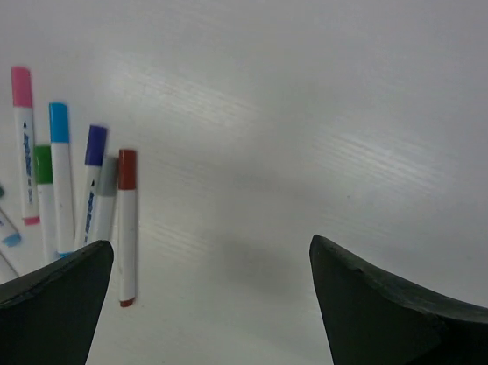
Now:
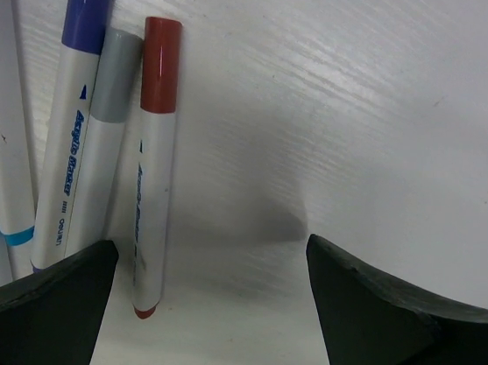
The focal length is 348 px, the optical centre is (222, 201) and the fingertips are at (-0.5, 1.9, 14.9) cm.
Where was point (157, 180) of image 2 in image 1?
[125, 224]
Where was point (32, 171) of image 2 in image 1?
[73, 221]
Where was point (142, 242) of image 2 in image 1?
[119, 257]
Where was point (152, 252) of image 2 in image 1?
[125, 263]
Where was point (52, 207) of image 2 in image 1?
[79, 238]
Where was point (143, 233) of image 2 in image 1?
[119, 252]
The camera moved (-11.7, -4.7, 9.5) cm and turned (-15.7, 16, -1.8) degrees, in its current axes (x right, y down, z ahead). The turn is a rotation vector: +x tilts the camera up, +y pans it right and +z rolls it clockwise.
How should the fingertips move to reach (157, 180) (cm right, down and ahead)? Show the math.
In image 1: (125, 224)
Lens distortion: small
With the camera's turn undone = (125, 224) rotated by (15.7, -16, 1.8) degrees = (5, 118)
Shift in x = 5 − 157 = -152 px
Pixels from centre = 5 − 222 = -217 px
Depth = (focal length × move right − pixels from centre × move ahead) / shift = (348 × (-11.7) − (-217) × 9.5) / (-152) = (-4071.6 − (-2061.5)) / (-152) = -2010.1 / (-152) = 13.2 cm
Right of the camera = (x − centre x) × depth / focal length = (157 − 222) × 13.2 / 348 = -2.5 cm
Down from the camera = (y − centre y) × depth / focal length = (180 − 201) × 13.2 / 348 = -0.8 cm
Offset = (right, down, depth) − fingertips = (-2.5, -0.8, 13.2) − (-0.5, 1.9, 14.9) = (-2.0, -2.7, -1.7) cm
Would closing now pinch that exact spot? no
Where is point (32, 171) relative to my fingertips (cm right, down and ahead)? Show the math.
In image 1: (73, 221)
Lens distortion: small
With the camera's turn undone = (73, 221) rotated by (15.7, -16, 1.8) degrees = (-68, 111)
Shift in x = -68 − 32 = -100 px
Pixels from centre = -68 − 222 = -290 px
Depth = (focal length × move right − pixels from centre × move ahead) / shift = (348 × (-11.7) − (-290) × 9.5) / (-100) = (-4071.6 − (-2755)) / (-100) = -1316.6 / (-100) = 13.2 cm
Right of the camera = (x − centre x) × depth / focal length = (32 − 222) × 13.2 / 348 = -7.2 cm
Down from the camera = (y − centre y) × depth / focal length = (171 − 201) × 13.2 / 348 = -1.1 cm
Offset = (right, down, depth) − fingertips = (-7.2, -1.1, 13.2) − (-0.5, 1.9, 14.9) = (-6.7, -3.0, -1.7) cm
Would closing now pinch that exact spot? no
